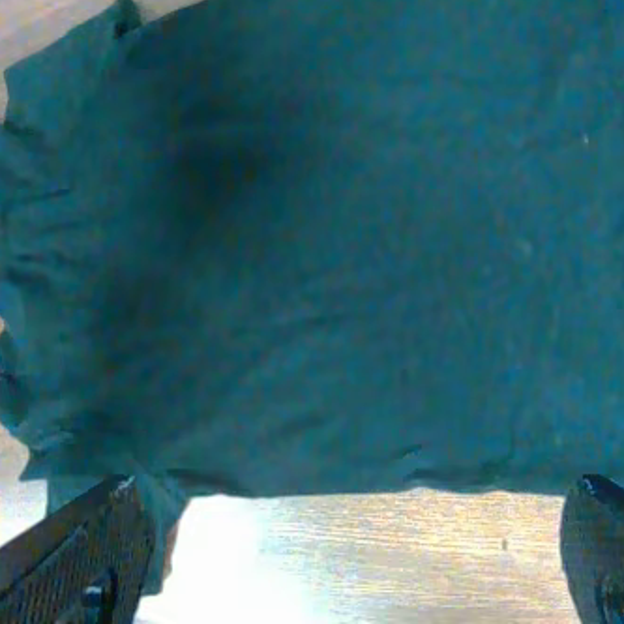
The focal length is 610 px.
In the gripper's forward direction, the gap from the tips to the whole T-shirt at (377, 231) measures 297 millimeters.
I need to move sideways to line up with the whole T-shirt, and the move is 14 millimeters to the right.
